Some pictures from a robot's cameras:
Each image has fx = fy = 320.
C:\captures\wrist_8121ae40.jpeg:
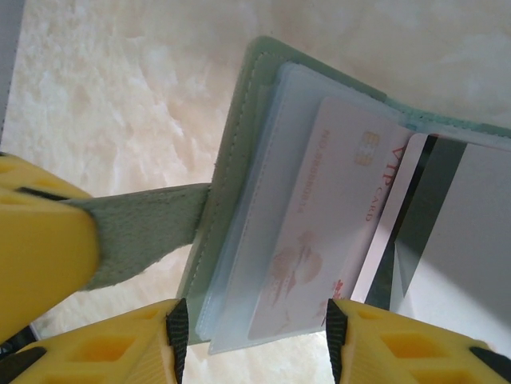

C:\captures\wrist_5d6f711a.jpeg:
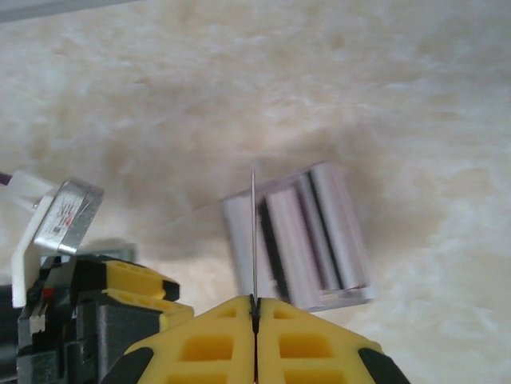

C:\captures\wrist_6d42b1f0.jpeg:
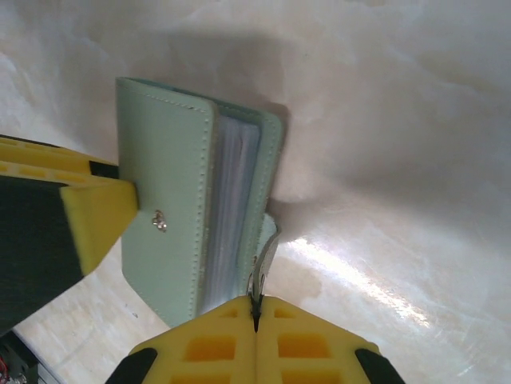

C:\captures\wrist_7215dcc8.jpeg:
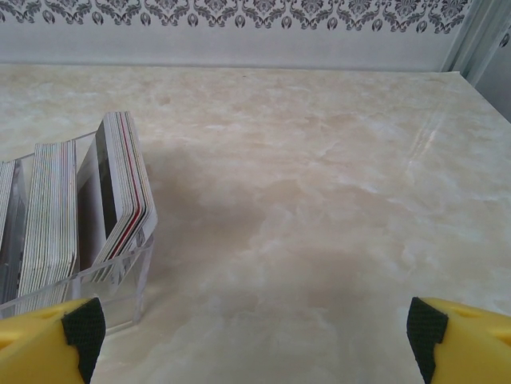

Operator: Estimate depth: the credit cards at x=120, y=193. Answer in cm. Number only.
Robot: 14.4
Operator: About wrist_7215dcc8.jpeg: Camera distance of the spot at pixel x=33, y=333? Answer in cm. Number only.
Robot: 7.0
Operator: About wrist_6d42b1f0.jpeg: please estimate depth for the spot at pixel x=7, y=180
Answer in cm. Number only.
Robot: 9.6
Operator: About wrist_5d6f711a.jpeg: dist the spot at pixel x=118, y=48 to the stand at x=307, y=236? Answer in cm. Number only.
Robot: 35.1
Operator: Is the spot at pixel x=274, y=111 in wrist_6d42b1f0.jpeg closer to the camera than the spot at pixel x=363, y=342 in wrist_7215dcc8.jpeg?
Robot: yes
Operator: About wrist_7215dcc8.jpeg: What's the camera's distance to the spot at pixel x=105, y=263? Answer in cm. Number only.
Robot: 14.2
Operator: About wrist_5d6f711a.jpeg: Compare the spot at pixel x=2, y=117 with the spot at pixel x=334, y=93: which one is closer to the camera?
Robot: spot at pixel x=334, y=93
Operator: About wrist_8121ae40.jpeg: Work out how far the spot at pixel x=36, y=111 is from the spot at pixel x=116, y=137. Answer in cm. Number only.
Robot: 15.7
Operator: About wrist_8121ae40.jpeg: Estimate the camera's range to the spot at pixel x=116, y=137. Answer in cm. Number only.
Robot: 24.9
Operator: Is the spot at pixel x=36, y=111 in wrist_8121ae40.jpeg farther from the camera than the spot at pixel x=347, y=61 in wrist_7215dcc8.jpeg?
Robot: no
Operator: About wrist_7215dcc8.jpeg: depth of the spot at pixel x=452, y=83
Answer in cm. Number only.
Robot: 39.3
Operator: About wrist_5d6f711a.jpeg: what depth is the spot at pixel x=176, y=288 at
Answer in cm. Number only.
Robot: 26.7
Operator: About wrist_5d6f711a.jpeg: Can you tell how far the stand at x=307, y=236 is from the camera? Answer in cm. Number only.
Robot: 22.7
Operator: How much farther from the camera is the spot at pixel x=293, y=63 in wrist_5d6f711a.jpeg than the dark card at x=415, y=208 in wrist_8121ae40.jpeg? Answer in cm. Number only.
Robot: 20.2
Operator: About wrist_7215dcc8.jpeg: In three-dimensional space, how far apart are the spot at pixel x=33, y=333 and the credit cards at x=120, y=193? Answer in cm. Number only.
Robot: 8.2
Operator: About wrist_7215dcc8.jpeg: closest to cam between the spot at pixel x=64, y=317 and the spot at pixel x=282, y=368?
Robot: spot at pixel x=64, y=317
